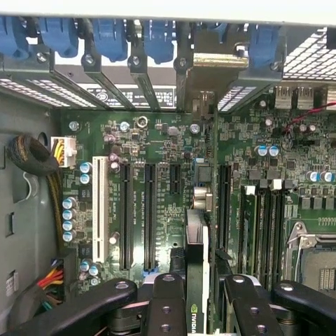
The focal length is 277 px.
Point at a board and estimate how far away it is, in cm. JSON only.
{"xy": [173, 140], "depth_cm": 23.1}
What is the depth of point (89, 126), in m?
0.228
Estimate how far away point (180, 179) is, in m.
0.232
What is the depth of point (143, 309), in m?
0.092
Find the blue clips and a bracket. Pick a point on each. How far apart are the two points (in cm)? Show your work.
Blue clips: pixel (112, 36), depth ≈ 10.5 cm
Bracket: pixel (211, 59), depth ≈ 11.5 cm
Difference across the image ≈ 3.9 cm
Depth difference = 11.5 - 10.5 = 1.0 cm
Total distance = √(difference across the image² + depth difference²) = √(3.9² + 1.0²) = 4.0 cm
